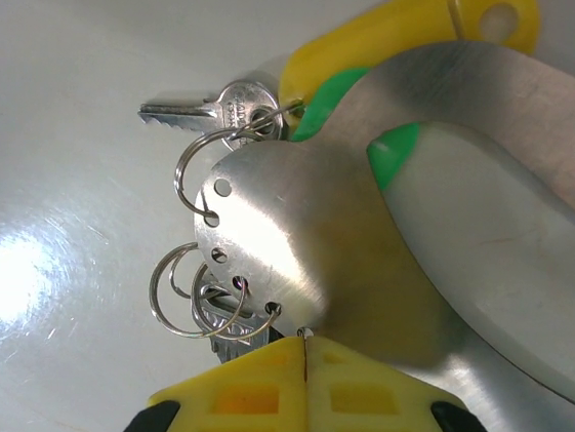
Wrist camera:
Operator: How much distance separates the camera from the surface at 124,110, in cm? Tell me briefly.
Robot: Relative to the camera, the surface at 124,110 sits at a depth of 10.5 centimeters.
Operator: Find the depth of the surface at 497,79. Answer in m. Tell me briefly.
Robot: From the lens, the surface at 497,79 is about 0.070 meters away.
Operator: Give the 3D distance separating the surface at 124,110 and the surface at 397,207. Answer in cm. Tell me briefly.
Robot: Straight-line distance, the surface at 124,110 to the surface at 397,207: 7.3 centimeters.
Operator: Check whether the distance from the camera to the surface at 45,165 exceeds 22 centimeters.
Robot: no
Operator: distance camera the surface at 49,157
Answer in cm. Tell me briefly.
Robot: The surface at 49,157 appears at a camera distance of 12.1 centimeters.
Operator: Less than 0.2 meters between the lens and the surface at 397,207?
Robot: yes
